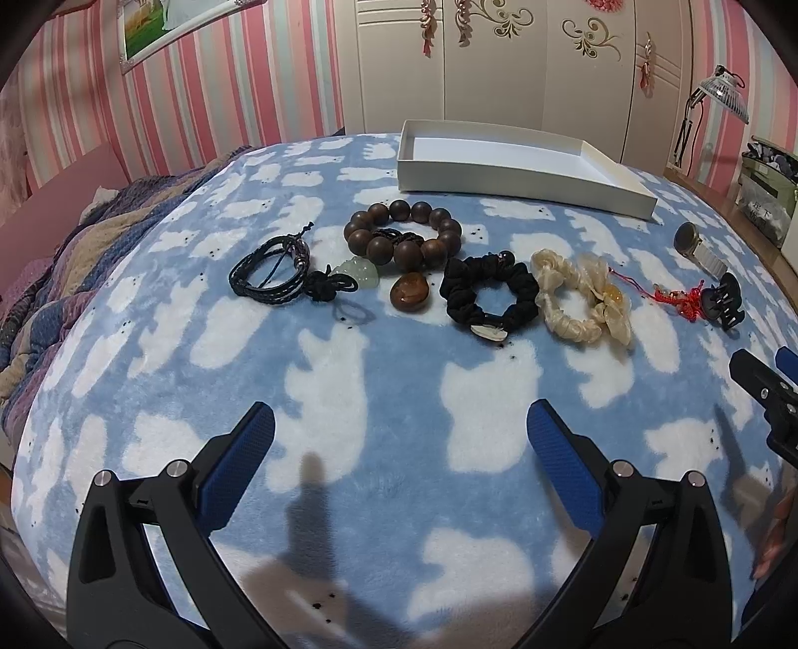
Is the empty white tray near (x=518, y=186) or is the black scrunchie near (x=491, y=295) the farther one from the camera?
the empty white tray
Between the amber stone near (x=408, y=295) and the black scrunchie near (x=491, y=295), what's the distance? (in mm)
56 millimeters
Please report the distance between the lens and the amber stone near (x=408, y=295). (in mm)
187 millimeters
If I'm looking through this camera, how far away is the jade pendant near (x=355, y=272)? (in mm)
209 millimeters
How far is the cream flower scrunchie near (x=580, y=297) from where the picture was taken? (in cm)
19.3 centimeters
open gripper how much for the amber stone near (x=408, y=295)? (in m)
0.024 meters
